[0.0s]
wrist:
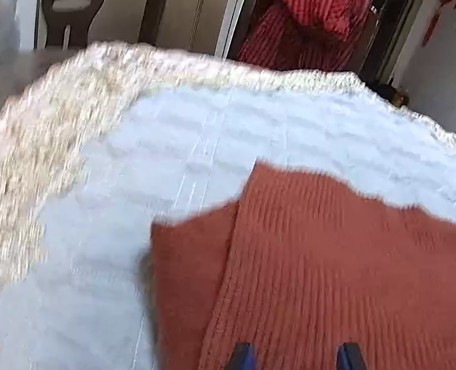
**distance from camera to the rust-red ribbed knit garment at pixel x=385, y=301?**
About 0.165 m.

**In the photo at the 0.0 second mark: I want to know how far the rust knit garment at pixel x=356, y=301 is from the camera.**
About 0.161 m.

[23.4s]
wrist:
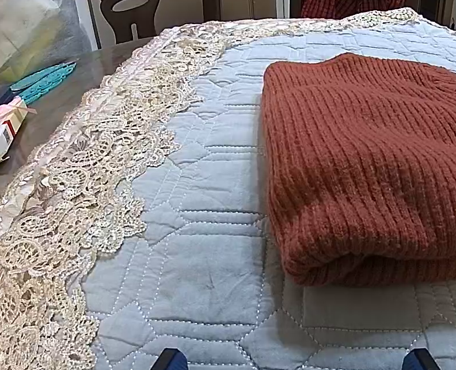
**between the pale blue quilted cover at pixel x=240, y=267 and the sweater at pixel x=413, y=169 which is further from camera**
The pale blue quilted cover.

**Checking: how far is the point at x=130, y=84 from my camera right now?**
About 0.376 m.

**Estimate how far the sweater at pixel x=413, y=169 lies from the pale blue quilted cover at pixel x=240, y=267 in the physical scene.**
About 0.080 m.

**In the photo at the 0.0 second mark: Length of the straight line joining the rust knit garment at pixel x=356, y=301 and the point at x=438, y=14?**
About 3.483 m.

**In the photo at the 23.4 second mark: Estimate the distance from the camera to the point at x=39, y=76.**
About 0.547 m.

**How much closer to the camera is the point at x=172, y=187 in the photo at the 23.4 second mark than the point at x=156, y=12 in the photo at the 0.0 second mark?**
0.456 m.

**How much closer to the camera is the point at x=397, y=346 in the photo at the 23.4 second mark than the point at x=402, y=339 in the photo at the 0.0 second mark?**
0.039 m.

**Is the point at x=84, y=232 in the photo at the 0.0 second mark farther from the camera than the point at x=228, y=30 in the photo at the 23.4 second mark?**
No.

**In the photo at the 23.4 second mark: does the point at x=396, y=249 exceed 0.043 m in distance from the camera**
Yes.

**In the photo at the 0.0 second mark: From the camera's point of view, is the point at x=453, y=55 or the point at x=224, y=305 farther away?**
The point at x=453, y=55.

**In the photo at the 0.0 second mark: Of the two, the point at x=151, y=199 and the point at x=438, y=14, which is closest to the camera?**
The point at x=151, y=199.

